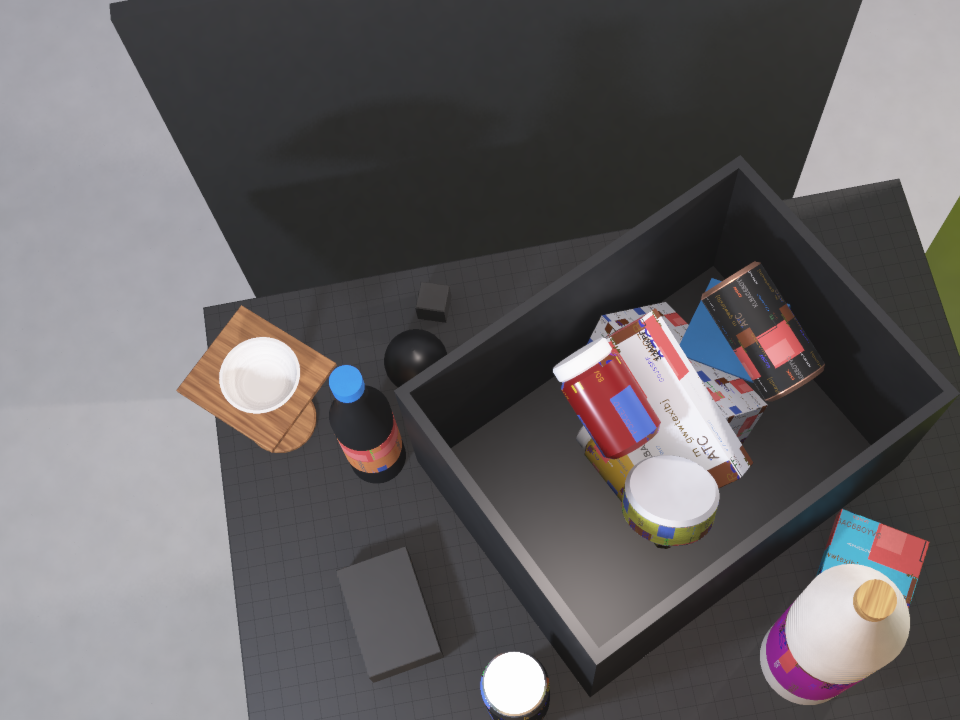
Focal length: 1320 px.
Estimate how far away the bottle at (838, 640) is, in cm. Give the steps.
True size ~ 8.1 cm
Opposite edges: (797, 599), (871, 673)
Size in the image = sqrt((871 - 797)**2 + (673 - 599)**2) = 105 px
Depth = focal length * true size / size in the image = 1320 * 8.1 / 105 = 101.8 cm
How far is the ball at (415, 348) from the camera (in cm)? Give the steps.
True size ~ 6.3 cm
Opposite edges: (385, 369), (435, 336)
Size in the image = sqrt((435 - 385)**2 + (369 - 336)**2) = 60 px
Depth = focal length * true size / size in the image = 1320 * 6.3 / 60 = 138.6 cm
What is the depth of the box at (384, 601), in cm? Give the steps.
True size ~ 11.6 cm
Opposite edges: (370, 558), (407, 670)
Size in the image = sqrt((407 - 370)**2 + (670 - 558)**2) = 118 px
Depth = focal length * true size / size in the image = 1320 * 11.6 / 118 = 129.8 cm
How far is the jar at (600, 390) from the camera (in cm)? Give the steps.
True size ~ 10.3 cm
Opposite edges: (576, 351), (637, 448)
Size in the image = sqrt((637 - 576)**2 + (448 - 351)**2) = 115 px
Depth = focal length * true size / size in the image = 1320 * 10.3 / 115 = 118.2 cm
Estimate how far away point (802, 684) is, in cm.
118.7
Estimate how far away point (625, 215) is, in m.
1.925
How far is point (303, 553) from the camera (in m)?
1.360
